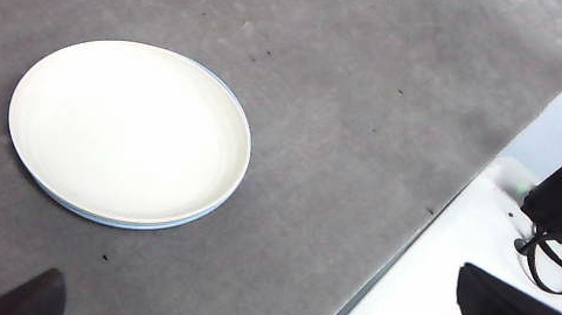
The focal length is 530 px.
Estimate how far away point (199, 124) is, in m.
0.51
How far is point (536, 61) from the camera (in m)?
0.76
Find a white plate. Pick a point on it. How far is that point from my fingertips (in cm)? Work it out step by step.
Where the fingertips would meet: pixel (267, 280), depth: about 12.3 cm
White plate: pixel (129, 132), depth: about 48.5 cm
Forward = object depth - fingertip depth = 48.5 - 12.3 = 36.2 cm
Right of the fingertips: about -12.4 cm
Down from the fingertips: about -4.9 cm
Straight-line distance = sqrt(forward^2 + right^2 + down^2) = sqrt(36.2^2 + (-12.4)^2 + (-4.9)^2) = 38.6 cm
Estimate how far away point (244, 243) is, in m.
0.46
